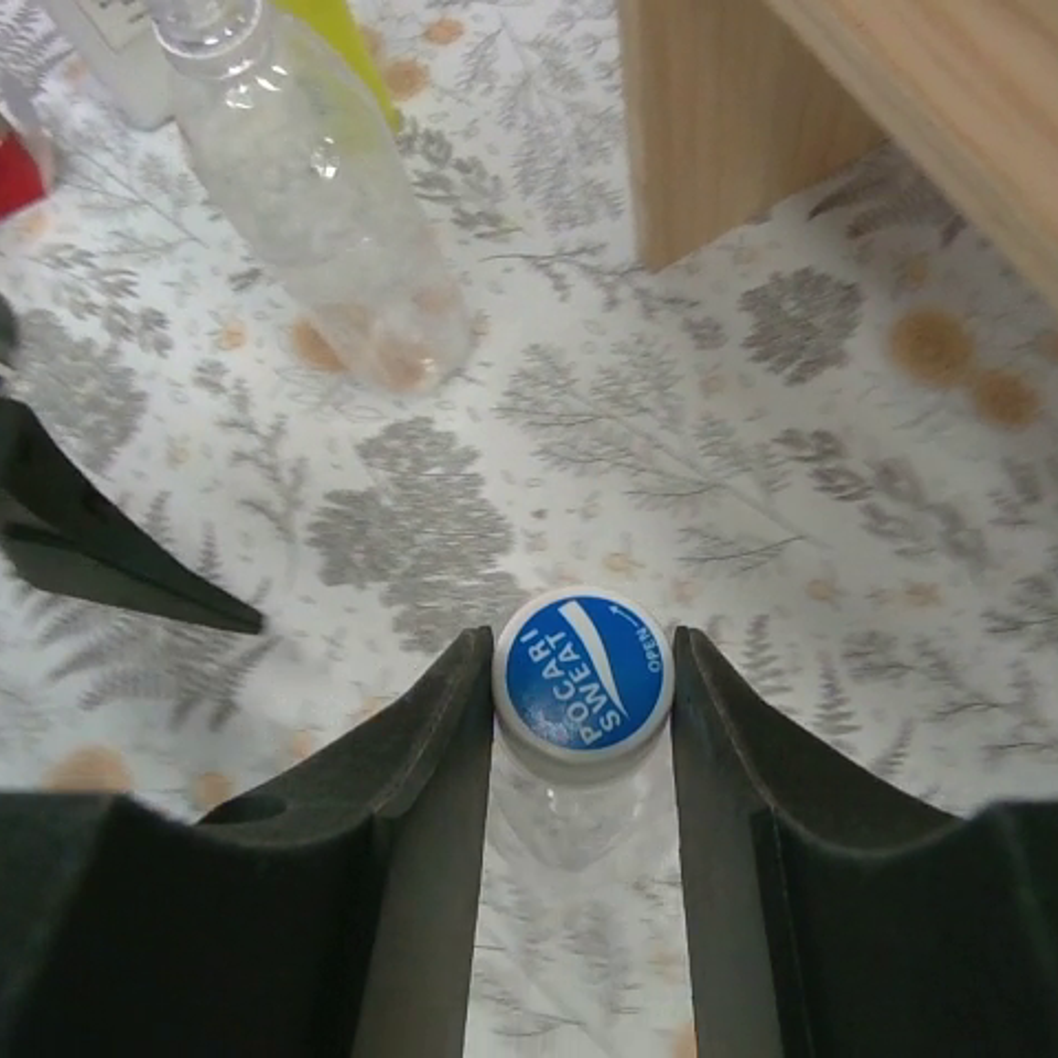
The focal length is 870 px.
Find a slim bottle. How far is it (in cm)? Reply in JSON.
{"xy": [292, 148], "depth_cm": 26.5}
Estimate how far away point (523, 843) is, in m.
0.351
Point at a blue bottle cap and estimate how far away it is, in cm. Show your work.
Pixel: (580, 655)
Edge pixels: (584, 587), (584, 781)
Size in pixels = 781 - 587 = 194 px
Actual size ~ 2.9 cm
Depth = focal length * actual size / size in pixels = 870 * 2.9 / 194 = 13.0 cm
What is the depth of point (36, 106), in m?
0.495
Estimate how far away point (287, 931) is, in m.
0.052
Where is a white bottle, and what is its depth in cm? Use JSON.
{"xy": [139, 71], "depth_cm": 44.9}
